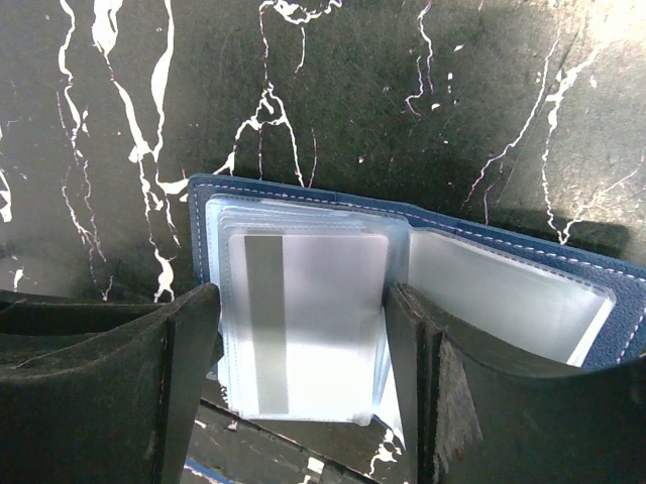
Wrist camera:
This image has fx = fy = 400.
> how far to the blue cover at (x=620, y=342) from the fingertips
It measures 10.8 centimeters.
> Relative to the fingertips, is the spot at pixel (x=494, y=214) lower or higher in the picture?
In the picture, the spot at pixel (x=494, y=214) appears higher than the fingertips.
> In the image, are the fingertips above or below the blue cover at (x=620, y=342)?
In the image, the fingertips are above the blue cover at (x=620, y=342).
